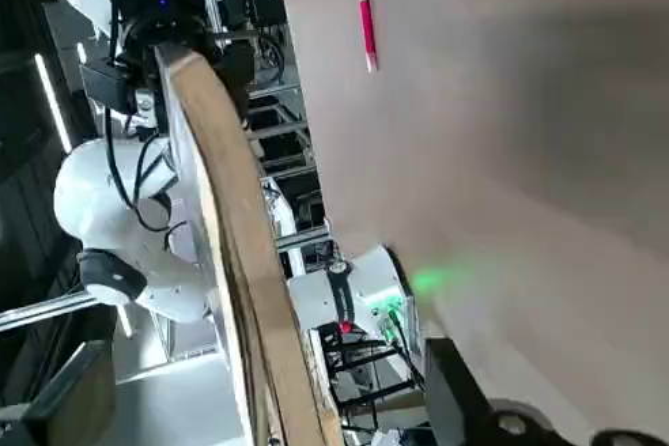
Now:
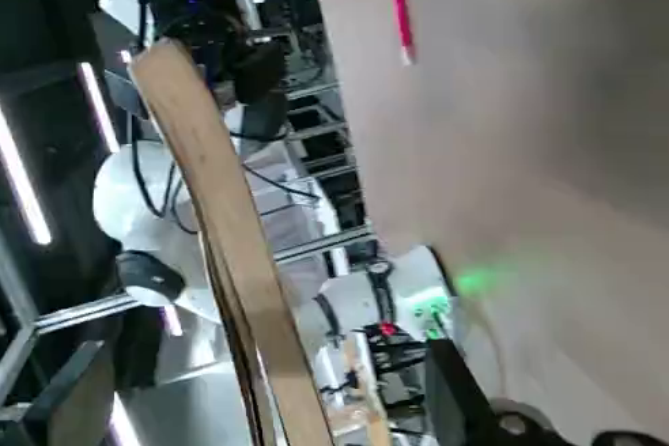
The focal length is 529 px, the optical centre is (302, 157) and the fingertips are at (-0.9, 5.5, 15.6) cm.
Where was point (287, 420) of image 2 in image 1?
[282, 402]
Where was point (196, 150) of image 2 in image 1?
[217, 147]
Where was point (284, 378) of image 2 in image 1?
[283, 365]
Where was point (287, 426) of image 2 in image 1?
[282, 407]
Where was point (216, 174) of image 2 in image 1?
[233, 171]
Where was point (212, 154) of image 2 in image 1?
[231, 151]
